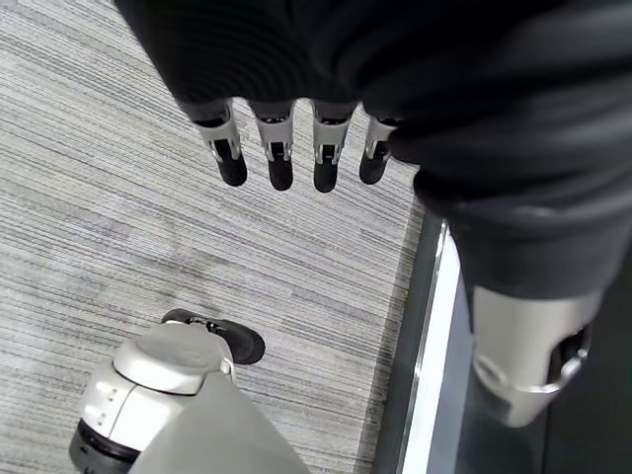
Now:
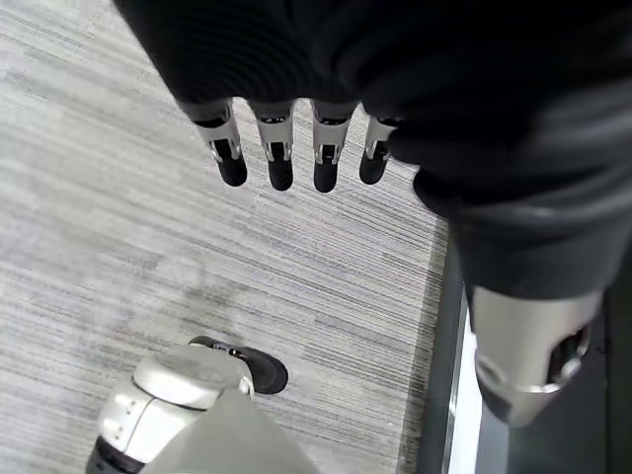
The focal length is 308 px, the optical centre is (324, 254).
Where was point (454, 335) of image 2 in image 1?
[423, 309]
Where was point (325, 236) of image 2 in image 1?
[305, 210]
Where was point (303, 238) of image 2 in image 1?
[282, 212]
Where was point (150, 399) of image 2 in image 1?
[133, 386]
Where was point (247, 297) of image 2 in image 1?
[224, 271]
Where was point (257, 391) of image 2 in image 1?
[235, 363]
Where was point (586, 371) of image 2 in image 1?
hidden
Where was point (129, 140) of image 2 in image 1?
[92, 97]
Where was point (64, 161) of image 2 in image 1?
[19, 119]
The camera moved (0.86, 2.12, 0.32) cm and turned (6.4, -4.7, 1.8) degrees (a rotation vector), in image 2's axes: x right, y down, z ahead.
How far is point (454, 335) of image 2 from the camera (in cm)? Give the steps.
Same point in image 1: (423, 309)
Lens distortion: small
Without the rotation = (423, 309) rotated by (-6.4, 4.7, -1.8) degrees = (457, 344)
Disparity in y = 344 − 335 = 9 px, too small to triangulate
Depth by eye ≈ 56.7 cm
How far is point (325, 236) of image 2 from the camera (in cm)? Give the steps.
Same point in image 1: (305, 210)
Lens distortion: small
Without the rotation = (305, 210) rotated by (-6.4, 4.7, -1.8) degrees = (330, 245)
Disparity in y = 245 − 236 = 9 px, too small to triangulate
Depth by eye ≈ 68.7 cm
